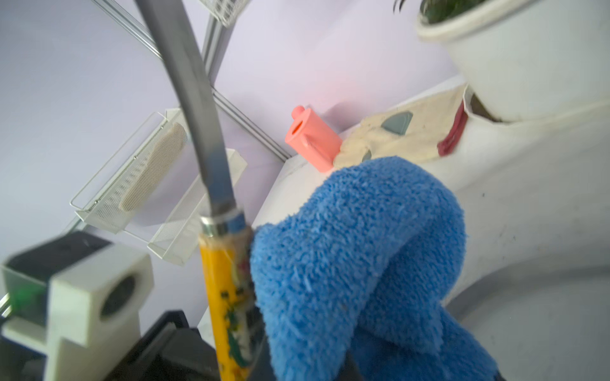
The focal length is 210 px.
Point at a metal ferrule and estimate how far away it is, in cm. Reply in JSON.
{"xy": [225, 224], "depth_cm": 7.4}
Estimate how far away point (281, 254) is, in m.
0.064
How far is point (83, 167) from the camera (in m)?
0.571
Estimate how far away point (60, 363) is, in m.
0.096
